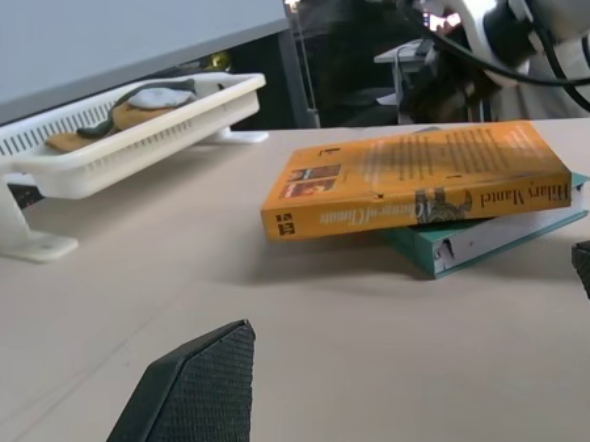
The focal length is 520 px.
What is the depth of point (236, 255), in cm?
43.6
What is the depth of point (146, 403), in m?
0.07
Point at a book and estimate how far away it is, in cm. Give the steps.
Position in the image: (483, 171)
Opposite edges: (267, 196), (561, 162)
Apparent size = √((561 − 267)² + (196 − 162)²) = 296 px
Real size ≈ 22.2 cm
Distance = focal length × real size ÷ apparent size = 520 × 22.2 ÷ 296 = 39.0 cm
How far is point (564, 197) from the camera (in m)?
0.37
